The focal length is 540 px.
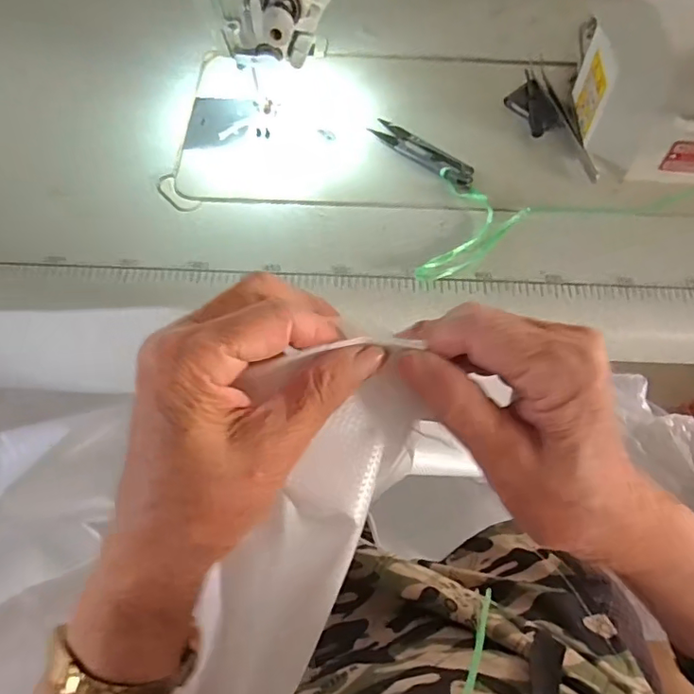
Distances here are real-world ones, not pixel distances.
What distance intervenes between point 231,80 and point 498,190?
0.248 meters

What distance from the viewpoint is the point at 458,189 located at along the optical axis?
0.415 meters

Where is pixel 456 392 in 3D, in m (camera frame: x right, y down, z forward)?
(0.041, 0.017, 0.197)

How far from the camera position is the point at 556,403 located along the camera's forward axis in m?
0.186

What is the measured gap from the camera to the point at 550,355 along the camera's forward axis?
7.29 inches

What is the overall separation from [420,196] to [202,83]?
22.0cm

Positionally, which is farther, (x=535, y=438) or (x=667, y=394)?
(x=667, y=394)

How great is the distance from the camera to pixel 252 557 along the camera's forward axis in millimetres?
234

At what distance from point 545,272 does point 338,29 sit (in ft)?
1.006

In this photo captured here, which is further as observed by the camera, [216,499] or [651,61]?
[651,61]

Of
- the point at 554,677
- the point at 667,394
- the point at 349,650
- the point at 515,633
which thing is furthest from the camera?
the point at 667,394

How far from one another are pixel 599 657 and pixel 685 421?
1.782 ft

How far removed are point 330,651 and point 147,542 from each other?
0.976ft

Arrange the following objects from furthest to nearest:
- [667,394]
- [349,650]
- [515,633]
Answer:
1. [667,394]
2. [349,650]
3. [515,633]

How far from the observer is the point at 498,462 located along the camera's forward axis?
0.641ft

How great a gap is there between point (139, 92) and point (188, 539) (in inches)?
17.18

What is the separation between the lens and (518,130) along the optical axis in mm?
446

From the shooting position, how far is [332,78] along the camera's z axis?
1.580 feet

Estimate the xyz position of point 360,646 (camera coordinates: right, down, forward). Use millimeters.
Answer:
(11, 237, 414)

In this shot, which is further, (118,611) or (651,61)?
(651,61)

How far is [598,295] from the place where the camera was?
0.371 metres

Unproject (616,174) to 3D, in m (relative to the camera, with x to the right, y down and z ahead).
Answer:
(0.209, -0.133, 0.414)

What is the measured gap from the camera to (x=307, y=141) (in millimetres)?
449
